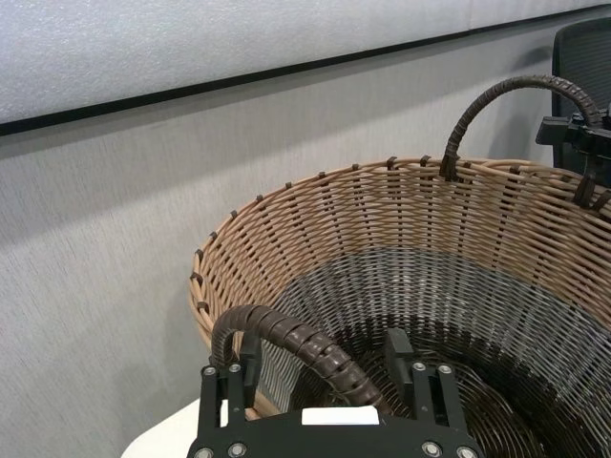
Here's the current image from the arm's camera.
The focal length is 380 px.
- farthest of the spot at x=357, y=198 and the spot at x=368, y=107: the spot at x=368, y=107
- the spot at x=62, y=257 depth value: 0.441 metres
- depth to the spot at x=115, y=279: 0.494 metres
